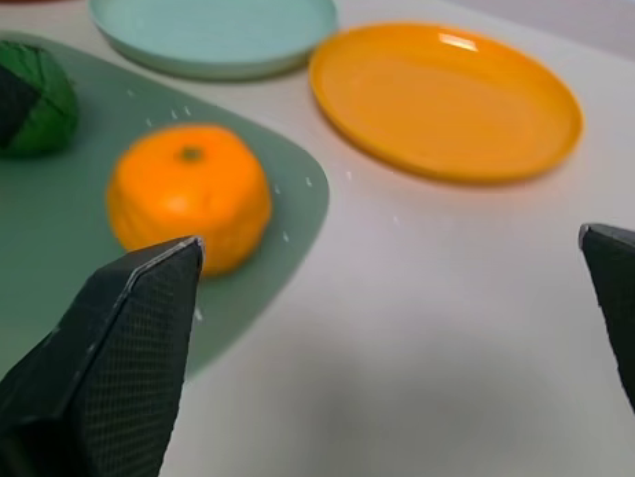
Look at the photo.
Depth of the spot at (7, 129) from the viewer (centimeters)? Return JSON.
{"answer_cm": 27}
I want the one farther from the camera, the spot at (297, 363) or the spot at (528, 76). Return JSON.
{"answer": "spot at (528, 76)"}
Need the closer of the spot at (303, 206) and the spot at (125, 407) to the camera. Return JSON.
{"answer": "spot at (125, 407)"}
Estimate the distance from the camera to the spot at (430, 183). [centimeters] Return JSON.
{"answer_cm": 33}
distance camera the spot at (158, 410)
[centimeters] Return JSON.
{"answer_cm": 8}
